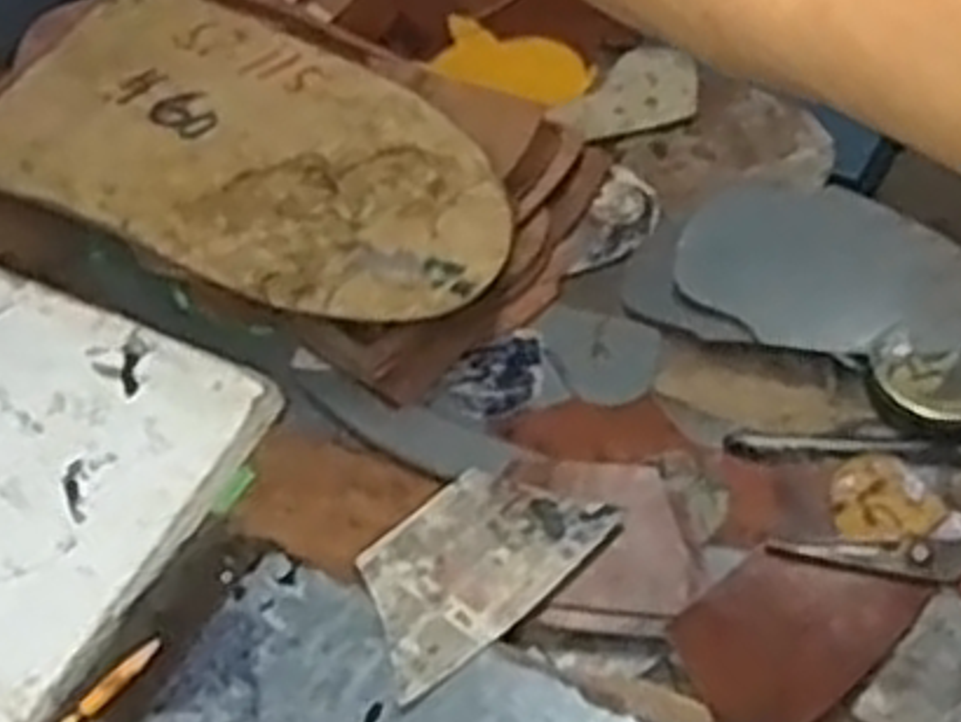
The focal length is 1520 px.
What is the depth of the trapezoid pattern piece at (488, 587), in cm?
65.8
